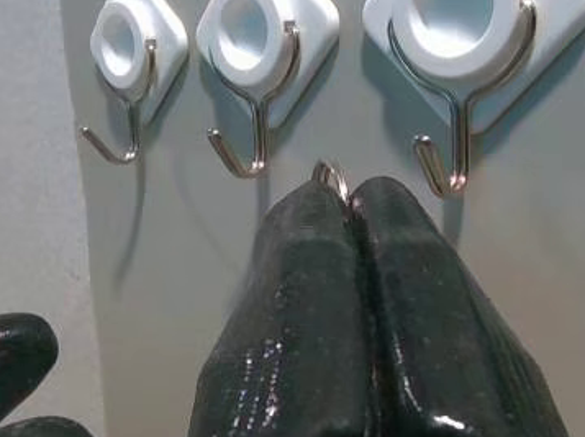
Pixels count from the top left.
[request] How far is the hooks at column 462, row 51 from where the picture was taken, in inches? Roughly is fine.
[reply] Around 5in.
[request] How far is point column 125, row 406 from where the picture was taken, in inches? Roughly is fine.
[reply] Around 10in.
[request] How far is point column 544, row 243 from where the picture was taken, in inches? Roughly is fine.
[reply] Around 5in.
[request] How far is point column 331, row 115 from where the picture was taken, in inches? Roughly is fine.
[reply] Around 6in.
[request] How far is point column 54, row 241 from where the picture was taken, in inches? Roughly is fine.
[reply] Around 11in.
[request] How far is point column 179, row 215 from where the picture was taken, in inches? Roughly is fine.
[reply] Around 8in.
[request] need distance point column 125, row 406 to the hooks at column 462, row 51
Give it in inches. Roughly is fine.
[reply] Looks like 8in.
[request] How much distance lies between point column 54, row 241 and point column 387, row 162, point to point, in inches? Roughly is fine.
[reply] Approximately 7in.
